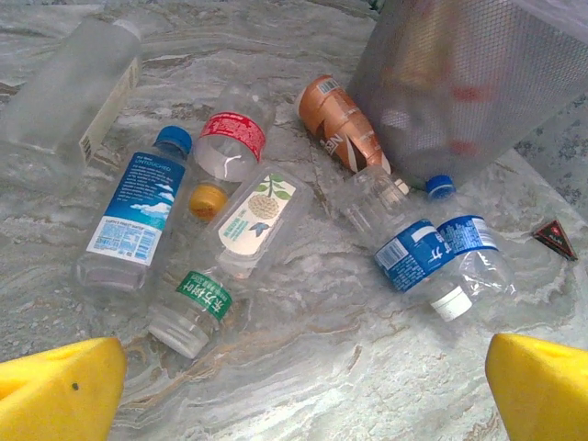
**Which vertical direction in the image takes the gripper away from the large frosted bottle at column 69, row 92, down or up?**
down

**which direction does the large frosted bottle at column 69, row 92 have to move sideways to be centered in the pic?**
right

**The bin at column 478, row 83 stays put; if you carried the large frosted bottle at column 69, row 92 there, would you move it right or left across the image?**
right

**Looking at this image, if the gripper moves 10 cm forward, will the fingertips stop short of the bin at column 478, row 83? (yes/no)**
yes

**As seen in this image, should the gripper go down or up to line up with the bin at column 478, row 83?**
up

